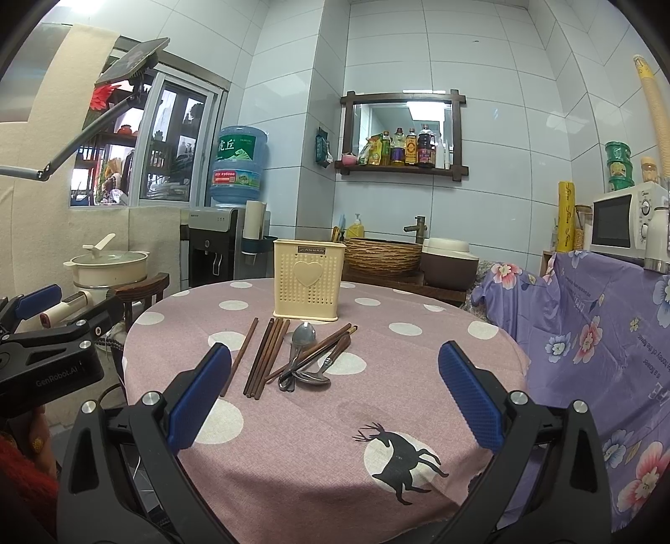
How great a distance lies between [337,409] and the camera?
247 millimetres

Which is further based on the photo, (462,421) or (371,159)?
(371,159)

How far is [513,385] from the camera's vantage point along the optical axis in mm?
275

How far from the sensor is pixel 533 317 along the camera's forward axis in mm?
731

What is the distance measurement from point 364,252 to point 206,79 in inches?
50.58

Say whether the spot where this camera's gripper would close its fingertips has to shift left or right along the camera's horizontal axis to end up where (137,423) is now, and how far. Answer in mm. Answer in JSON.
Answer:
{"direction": "left", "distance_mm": 58}

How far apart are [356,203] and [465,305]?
2.914ft

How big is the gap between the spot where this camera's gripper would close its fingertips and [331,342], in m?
0.286

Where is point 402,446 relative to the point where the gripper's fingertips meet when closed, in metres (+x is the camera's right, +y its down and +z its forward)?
(0.062, 0.124, 0.061)

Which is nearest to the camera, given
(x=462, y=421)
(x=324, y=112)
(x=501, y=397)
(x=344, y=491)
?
(x=501, y=397)

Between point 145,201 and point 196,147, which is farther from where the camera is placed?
point 196,147

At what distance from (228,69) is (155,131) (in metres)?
0.603

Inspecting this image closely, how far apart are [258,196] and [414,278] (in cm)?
84.9

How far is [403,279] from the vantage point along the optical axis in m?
1.056

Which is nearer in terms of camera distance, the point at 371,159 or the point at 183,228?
the point at 183,228

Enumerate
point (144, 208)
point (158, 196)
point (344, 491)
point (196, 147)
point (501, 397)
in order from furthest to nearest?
1. point (196, 147)
2. point (158, 196)
3. point (144, 208)
4. point (344, 491)
5. point (501, 397)

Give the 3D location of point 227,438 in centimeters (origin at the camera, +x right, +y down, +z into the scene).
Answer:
(-9.6, 15.2, 18.2)

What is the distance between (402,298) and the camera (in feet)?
2.396

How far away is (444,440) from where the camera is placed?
19.3 cm

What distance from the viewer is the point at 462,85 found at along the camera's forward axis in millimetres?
1104

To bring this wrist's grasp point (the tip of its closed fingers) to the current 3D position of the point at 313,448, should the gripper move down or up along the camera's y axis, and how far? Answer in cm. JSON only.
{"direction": "down", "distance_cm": 12.0}

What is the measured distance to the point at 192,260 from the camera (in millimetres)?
1151

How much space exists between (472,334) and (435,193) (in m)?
1.036

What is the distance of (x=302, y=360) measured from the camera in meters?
0.341

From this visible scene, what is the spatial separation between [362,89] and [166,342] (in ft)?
5.617

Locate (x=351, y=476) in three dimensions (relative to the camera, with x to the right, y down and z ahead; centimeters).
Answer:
(1.4, 16.4, 15.7)

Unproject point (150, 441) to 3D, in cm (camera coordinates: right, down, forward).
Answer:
(-4.8, 4.5, 4.3)
